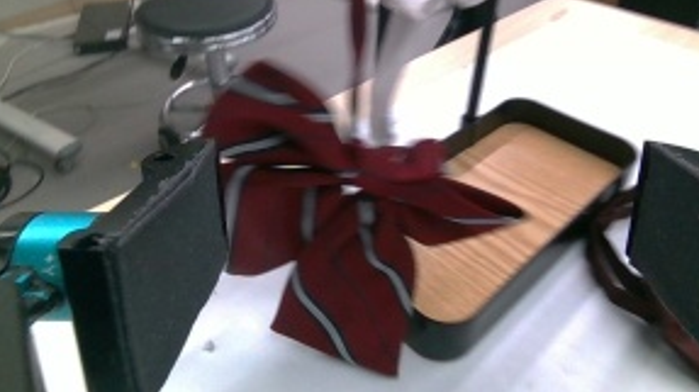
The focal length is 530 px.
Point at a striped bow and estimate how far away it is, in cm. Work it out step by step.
Location: (330, 198)
Endpoints: (211, 120), (412, 281)
Span in pixels = √((412 − 211)² + (281 − 120)²) = 258 px
Real span ≈ 11.0 cm
Distance = focal length × real span / span in pixels = 530 × 11.0 / 258 = 22.6 cm
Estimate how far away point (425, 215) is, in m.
0.219
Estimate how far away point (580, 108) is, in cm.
43.9
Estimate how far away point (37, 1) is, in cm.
153.7
